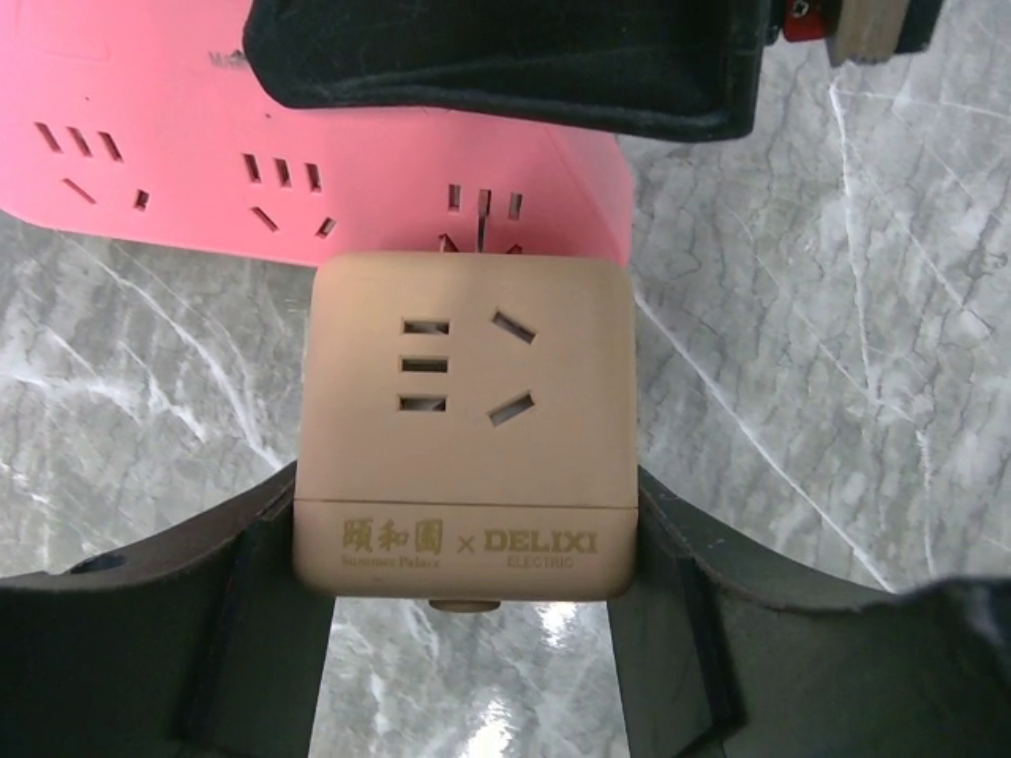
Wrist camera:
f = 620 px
(1) check: width of the beige square adapter block at (468, 454) < 7 centimetres?
a. No
b. Yes
Solution: b.
